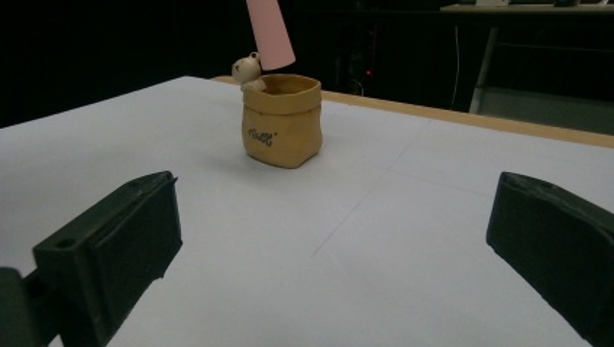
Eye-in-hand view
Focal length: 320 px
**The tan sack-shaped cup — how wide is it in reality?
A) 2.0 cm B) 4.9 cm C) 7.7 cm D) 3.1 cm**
C) 7.7 cm

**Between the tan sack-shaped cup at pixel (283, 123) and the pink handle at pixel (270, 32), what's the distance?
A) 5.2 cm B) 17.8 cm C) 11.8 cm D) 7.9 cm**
D) 7.9 cm

